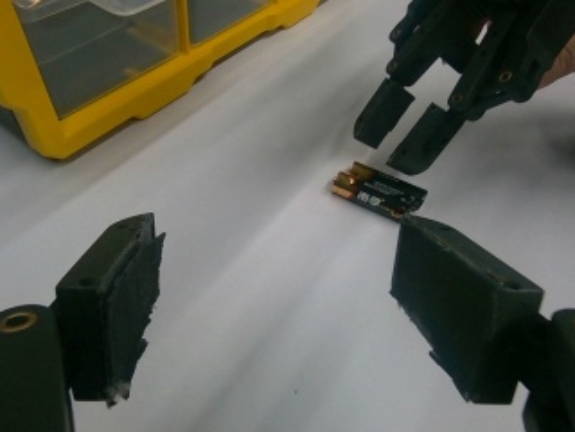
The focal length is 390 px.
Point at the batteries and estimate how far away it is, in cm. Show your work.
Pixel: (380, 189)
Endpoints: (339, 175), (418, 209)
Size in the image = √((418 - 339)² + (209 - 175)²) = 86 px
Real size ≈ 5.3 cm
Depth = focal length · real size / size in the image = 390 · 5.3 / 86 = 24.0 cm
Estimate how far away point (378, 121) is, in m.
0.249
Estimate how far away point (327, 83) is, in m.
0.336
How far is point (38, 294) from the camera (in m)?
0.205
